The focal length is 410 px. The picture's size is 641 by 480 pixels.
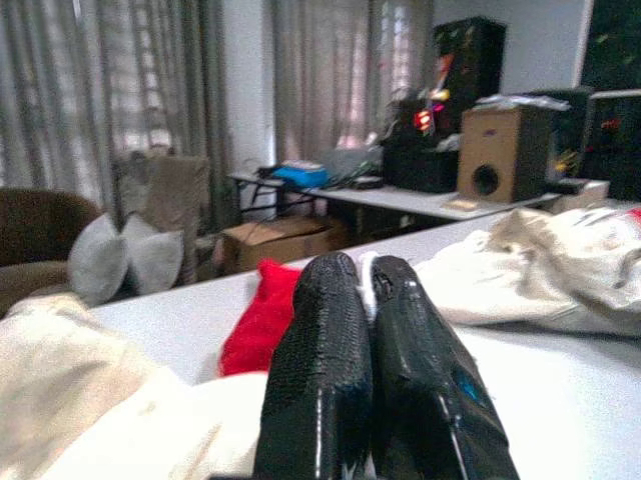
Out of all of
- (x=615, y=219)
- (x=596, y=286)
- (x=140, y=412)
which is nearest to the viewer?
(x=140, y=412)

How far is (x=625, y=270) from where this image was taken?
20.59 inches

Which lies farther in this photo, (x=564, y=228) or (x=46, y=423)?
(x=564, y=228)

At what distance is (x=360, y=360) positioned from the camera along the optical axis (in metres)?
0.06

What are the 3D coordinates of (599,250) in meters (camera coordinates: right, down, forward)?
(0.380, 0.016, 0.562)

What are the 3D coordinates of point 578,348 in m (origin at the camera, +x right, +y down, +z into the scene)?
(0.317, 0.138, 0.507)

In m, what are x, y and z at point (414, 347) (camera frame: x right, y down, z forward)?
(0.014, 0.017, 0.063)

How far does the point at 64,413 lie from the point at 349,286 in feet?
1.02

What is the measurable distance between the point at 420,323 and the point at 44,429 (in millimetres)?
326

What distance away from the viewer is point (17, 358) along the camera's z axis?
32.0 cm

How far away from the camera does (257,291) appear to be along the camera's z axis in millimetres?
626

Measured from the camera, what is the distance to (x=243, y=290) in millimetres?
653

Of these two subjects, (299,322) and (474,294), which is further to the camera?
(474,294)

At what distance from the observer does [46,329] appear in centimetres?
35.0

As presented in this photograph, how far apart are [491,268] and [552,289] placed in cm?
11.0

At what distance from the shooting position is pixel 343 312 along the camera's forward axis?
0.231 ft

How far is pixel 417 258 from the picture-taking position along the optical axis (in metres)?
0.86

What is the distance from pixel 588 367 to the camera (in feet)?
1.53

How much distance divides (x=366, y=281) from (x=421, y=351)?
2.5 centimetres

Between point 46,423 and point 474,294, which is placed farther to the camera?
point 474,294

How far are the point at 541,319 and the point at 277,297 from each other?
1.153 feet

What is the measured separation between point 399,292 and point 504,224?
0.78 m

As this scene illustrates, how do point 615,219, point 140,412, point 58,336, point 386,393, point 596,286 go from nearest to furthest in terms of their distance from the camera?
point 386,393 → point 140,412 → point 58,336 → point 596,286 → point 615,219
